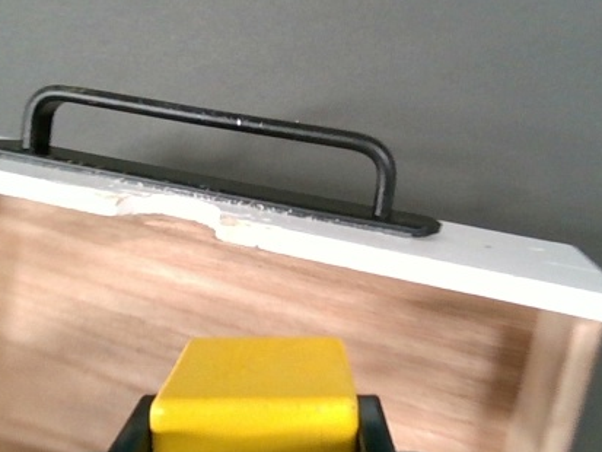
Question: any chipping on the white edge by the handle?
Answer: Yes, it's chipped.

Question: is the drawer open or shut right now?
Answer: The drawer is open.

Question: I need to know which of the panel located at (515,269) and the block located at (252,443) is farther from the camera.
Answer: panel

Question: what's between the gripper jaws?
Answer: a yellow block

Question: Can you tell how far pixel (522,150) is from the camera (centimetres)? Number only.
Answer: 34.6

